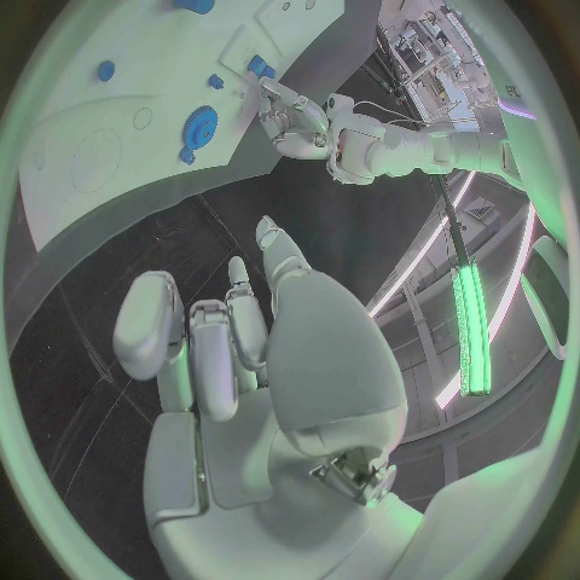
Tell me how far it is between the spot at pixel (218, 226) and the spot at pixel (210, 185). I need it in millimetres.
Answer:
It comes to 632 mm.
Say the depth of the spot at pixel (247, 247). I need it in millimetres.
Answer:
Approximately 1089 mm.
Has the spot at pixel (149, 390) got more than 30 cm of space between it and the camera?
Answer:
Yes.
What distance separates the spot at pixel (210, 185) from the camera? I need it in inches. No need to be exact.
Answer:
It's about 15 in away.
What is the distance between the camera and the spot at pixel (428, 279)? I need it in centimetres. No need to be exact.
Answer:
Around 251 cm.
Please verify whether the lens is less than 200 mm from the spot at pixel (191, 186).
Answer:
No.
